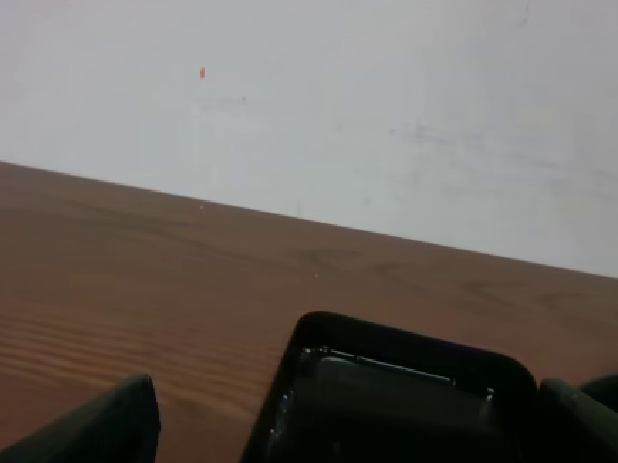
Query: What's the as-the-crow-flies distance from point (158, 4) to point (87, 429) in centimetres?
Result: 53.1 cm
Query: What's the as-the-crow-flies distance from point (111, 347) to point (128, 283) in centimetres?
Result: 8.8 cm
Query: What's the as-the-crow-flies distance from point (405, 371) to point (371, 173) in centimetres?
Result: 26.9 cm
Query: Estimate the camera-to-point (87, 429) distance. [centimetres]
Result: 7.3 cm
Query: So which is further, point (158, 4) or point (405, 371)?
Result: Point (158, 4)
